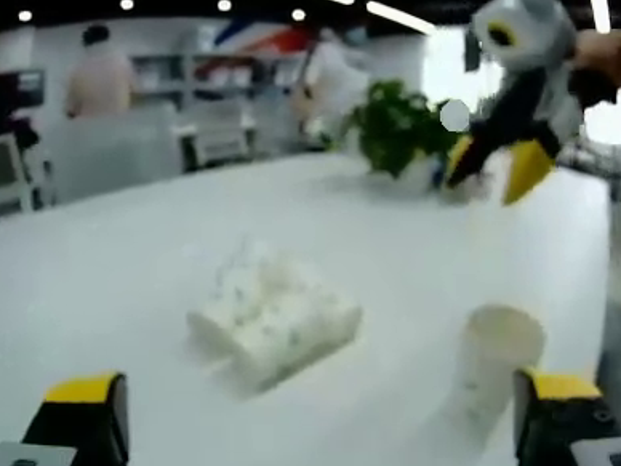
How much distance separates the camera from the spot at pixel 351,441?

~248 mm

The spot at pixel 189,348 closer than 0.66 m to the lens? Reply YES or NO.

YES

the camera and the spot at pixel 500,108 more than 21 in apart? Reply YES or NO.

NO

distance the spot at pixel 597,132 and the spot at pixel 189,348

~5199 mm

